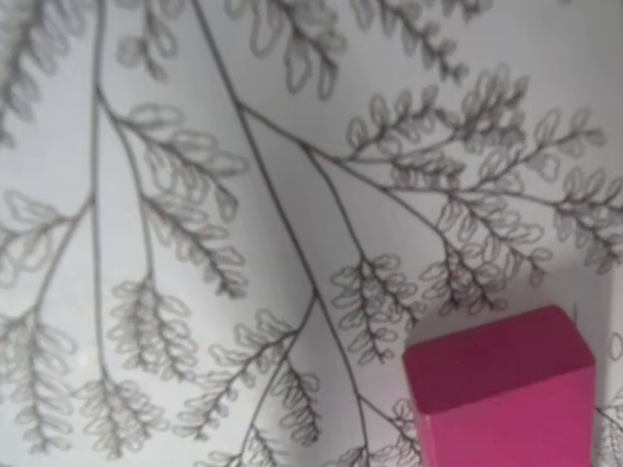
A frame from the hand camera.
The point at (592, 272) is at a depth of 88 millimeters.
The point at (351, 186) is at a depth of 79 millimeters.
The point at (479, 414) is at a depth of 80 millimeters.
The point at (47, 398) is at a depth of 92 millimeters.
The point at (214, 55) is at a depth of 71 millimeters.
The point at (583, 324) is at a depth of 93 millimeters.
